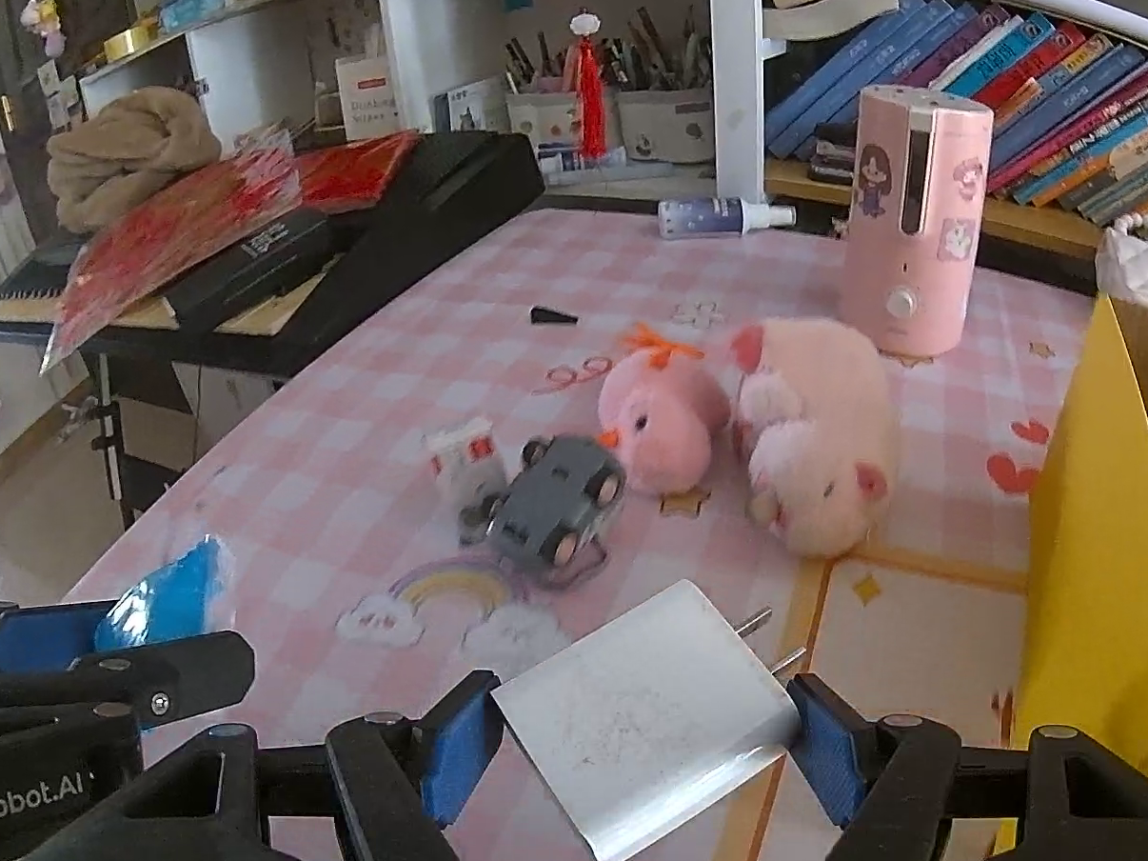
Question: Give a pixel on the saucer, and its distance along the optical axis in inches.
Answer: I can't spot any saucer.

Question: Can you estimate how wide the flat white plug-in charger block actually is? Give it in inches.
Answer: 1.7 in.

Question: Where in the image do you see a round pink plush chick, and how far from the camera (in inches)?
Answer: <661, 429>, 12.3 in

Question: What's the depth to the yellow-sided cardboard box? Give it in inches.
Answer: 6.9 in.

